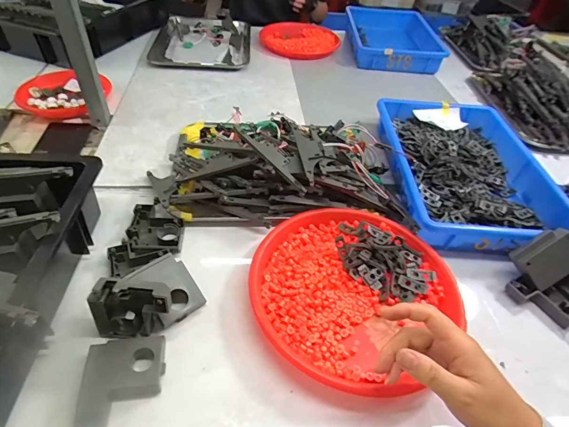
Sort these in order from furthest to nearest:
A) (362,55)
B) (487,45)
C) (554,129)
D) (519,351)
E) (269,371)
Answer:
(487,45) > (362,55) > (554,129) > (519,351) > (269,371)

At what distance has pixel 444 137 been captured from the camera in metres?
0.704

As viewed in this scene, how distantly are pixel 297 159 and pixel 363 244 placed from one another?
0.157 meters

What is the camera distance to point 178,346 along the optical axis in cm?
39.8

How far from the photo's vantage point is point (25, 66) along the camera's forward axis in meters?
0.875

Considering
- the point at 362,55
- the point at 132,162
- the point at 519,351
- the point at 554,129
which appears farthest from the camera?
the point at 362,55

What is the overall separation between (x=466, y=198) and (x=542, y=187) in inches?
5.10

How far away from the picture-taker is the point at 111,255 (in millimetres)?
458

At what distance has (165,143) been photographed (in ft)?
2.245

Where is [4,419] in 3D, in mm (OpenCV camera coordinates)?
(-266, 195, 333)

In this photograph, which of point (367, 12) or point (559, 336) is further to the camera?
point (367, 12)

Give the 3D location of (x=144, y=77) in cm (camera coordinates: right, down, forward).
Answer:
(-35.0, -34.0, 86.7)

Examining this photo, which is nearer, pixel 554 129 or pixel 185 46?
pixel 554 129

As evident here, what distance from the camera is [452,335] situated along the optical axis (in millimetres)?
299

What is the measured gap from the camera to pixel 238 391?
0.375m

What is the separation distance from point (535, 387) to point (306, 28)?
1.088 meters

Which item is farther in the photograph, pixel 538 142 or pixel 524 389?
pixel 538 142

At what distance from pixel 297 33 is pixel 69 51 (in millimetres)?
758

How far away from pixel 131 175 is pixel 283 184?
0.897 ft

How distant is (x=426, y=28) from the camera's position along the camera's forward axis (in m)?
1.182

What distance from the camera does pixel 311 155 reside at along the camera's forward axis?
516mm

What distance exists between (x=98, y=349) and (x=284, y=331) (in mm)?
199

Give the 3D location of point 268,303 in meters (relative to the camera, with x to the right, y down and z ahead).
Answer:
(-0.020, 0.109, 0.434)
